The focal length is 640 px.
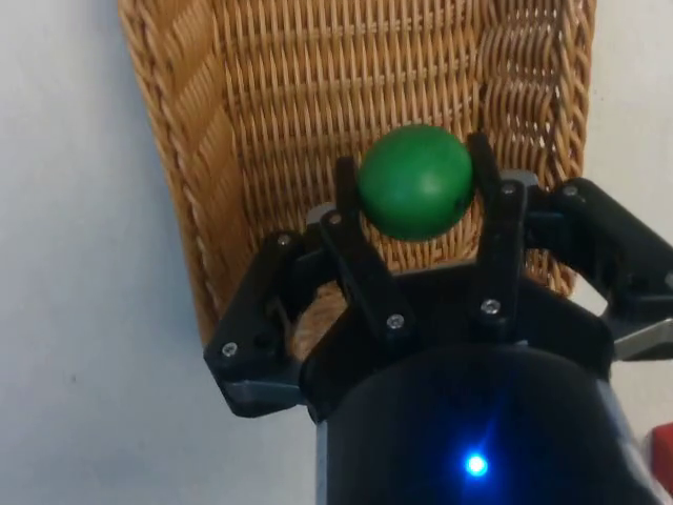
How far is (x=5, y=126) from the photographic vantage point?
0.32m

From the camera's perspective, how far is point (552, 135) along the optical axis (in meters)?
0.30

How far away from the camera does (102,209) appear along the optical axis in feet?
1.13

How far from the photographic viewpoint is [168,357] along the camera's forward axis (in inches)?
15.55

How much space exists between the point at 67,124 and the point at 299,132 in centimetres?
11.5

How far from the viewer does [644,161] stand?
37.4cm

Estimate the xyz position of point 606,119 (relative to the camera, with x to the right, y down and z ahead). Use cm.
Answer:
(14.9, -8.0, 35.9)

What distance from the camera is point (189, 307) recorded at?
38.0cm

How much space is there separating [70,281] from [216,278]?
0.11m

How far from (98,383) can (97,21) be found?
213 mm

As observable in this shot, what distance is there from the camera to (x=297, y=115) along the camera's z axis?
1.048 ft

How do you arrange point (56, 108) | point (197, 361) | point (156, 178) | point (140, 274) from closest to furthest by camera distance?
point (56, 108) < point (156, 178) < point (140, 274) < point (197, 361)

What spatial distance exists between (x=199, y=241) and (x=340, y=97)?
0.334 ft

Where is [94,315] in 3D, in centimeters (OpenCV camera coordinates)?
(-14.2, 3.0, 37.4)

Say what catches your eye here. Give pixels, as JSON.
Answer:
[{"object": "green round ball", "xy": [415, 182]}]

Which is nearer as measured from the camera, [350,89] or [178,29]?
[178,29]

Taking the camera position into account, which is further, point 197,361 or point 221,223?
point 197,361

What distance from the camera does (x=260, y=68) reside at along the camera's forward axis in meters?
0.31
